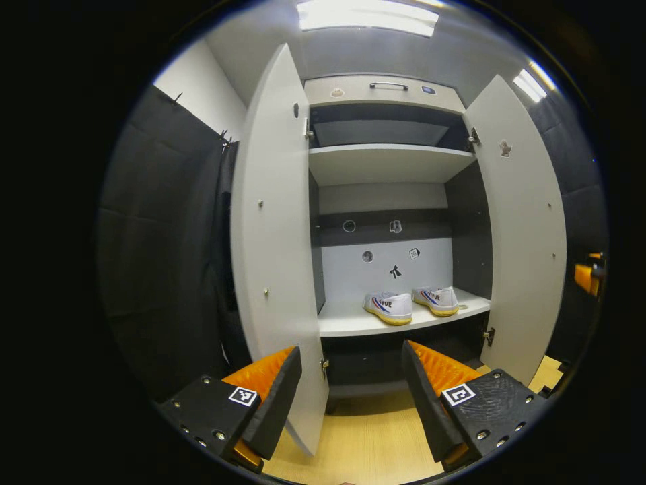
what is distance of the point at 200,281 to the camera about 1.128 metres
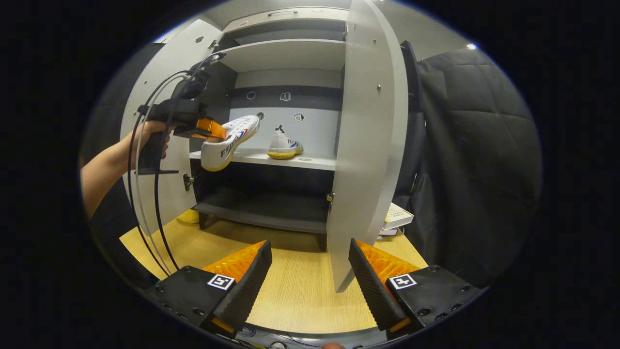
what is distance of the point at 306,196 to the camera about 0.647 metres
